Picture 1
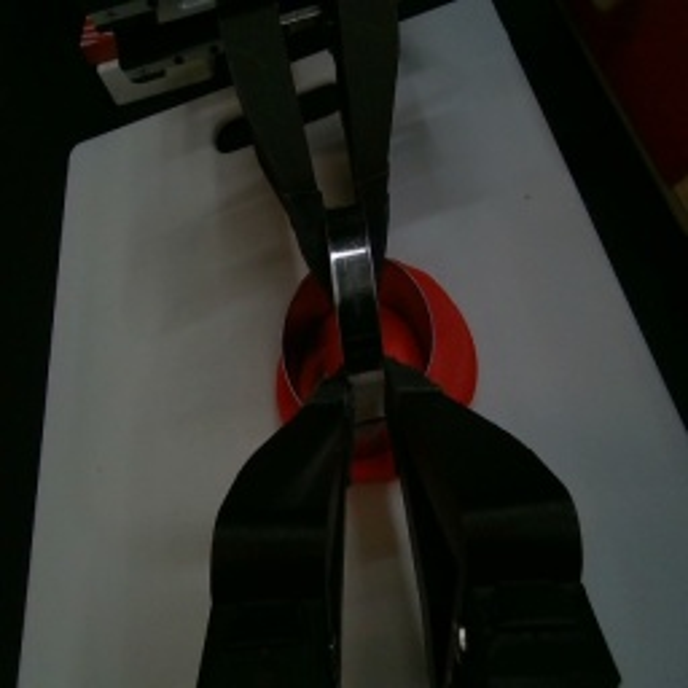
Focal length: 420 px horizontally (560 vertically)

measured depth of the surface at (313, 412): 11.2 centimetres
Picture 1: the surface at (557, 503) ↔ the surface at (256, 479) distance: 5.5 centimetres
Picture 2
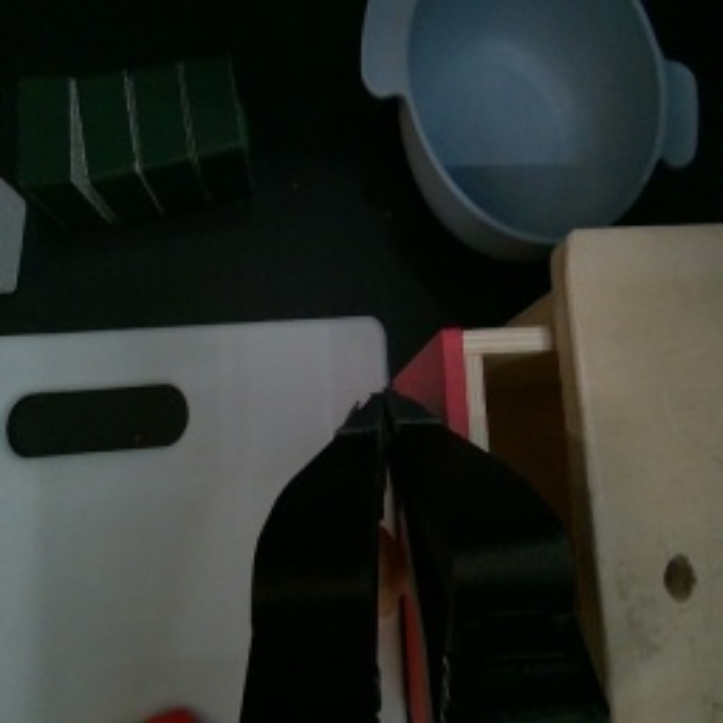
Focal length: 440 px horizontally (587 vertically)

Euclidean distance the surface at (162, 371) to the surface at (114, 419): 2.6 centimetres
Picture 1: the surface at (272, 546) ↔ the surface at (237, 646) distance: 1.2 centimetres
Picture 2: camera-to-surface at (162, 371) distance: 20.0 centimetres
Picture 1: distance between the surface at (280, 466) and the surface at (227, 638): 2.7 centimetres
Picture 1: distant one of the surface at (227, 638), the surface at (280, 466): the surface at (280, 466)
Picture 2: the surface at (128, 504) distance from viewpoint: 19.4 centimetres
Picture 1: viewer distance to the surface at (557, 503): 7.2 centimetres
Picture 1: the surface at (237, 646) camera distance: 6.6 centimetres
